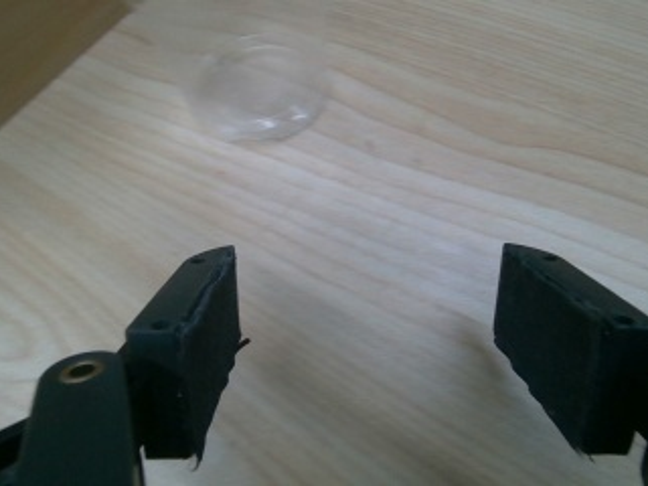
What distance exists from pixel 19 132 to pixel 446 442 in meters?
0.17

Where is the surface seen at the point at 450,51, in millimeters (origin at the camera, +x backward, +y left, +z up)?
(-160, -47, 70)

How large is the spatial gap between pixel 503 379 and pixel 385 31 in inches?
5.17

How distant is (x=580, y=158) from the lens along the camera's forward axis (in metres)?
0.14

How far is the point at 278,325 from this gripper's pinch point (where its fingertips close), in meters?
0.03

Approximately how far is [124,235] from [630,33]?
7.47 inches

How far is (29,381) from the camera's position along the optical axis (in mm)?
118

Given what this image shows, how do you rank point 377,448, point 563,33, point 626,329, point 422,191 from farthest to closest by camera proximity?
1. point 563,33
2. point 422,191
3. point 377,448
4. point 626,329

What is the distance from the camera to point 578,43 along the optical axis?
157 millimetres

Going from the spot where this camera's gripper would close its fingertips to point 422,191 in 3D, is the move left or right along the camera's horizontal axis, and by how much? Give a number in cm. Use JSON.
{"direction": "right", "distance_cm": 2.0}

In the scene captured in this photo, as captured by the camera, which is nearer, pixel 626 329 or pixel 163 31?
pixel 626 329

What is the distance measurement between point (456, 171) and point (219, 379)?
96 millimetres

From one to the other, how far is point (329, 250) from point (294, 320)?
0.076 ft

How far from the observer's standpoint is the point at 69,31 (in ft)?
0.55

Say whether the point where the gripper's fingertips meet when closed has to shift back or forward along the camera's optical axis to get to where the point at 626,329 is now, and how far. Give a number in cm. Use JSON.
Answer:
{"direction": "back", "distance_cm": 5.0}

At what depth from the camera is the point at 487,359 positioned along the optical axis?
0.11 m

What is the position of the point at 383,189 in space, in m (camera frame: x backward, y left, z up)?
(-0.136, -0.019, 0.017)

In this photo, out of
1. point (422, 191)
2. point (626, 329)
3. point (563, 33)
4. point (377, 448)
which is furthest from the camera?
point (563, 33)

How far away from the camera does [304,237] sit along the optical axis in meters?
0.13

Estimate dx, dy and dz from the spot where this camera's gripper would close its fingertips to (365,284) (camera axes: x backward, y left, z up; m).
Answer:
(-0.010, -0.001, -0.005)

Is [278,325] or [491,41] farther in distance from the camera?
[491,41]

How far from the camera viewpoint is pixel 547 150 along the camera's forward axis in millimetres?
138

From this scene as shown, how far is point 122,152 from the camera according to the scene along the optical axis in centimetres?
15.1

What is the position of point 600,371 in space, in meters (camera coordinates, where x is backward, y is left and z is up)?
(-0.064, -0.041, -0.019)

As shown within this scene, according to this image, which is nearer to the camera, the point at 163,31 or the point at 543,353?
the point at 543,353

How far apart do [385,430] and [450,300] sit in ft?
0.12

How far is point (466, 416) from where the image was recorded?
0.10 meters
